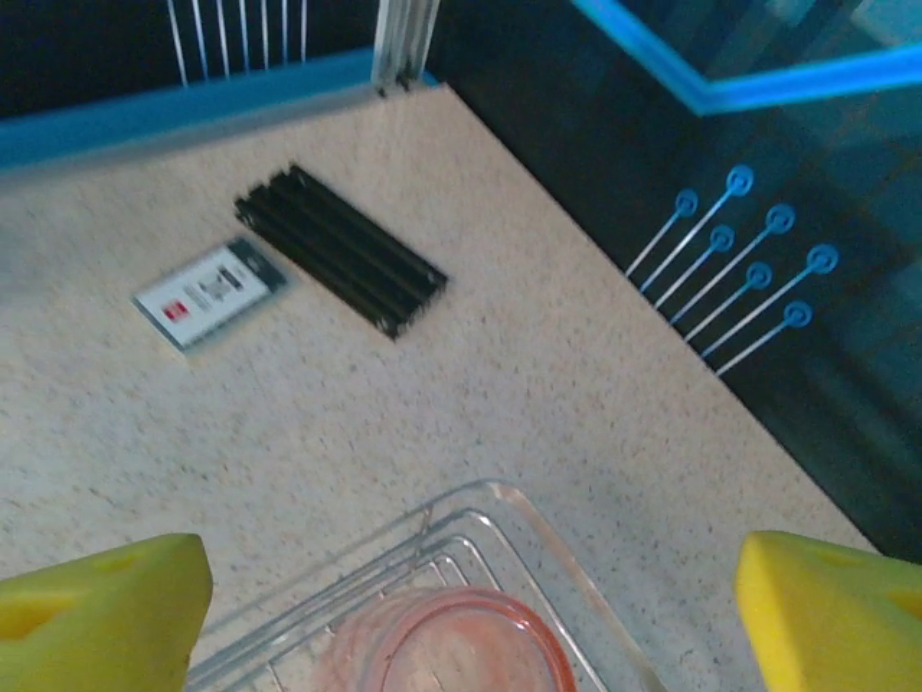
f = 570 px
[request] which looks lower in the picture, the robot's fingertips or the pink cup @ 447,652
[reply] In the picture, the pink cup @ 447,652 appears lower than the robot's fingertips.
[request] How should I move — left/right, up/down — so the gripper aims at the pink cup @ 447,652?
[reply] Roughly 0.6 centimeters left and 6.9 centimeters down.
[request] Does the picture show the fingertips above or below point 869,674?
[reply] In the picture, the fingertips are above point 869,674.
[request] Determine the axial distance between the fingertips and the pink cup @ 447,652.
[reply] It's 3.3 centimeters.
